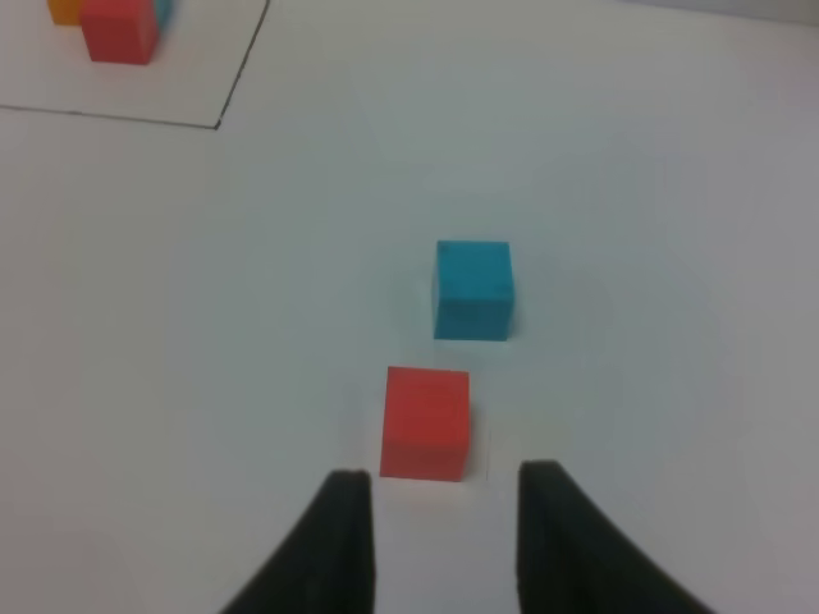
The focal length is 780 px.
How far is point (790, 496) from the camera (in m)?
0.397
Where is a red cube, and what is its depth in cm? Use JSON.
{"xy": [425, 424], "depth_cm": 36.2}
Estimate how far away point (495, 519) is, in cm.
37.6
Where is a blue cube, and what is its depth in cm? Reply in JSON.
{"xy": [474, 289], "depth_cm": 41.0}
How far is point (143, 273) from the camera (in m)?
0.450
